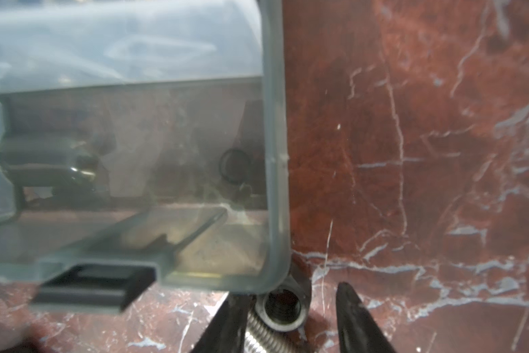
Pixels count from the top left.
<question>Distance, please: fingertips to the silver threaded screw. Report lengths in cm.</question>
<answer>3.1 cm</answer>
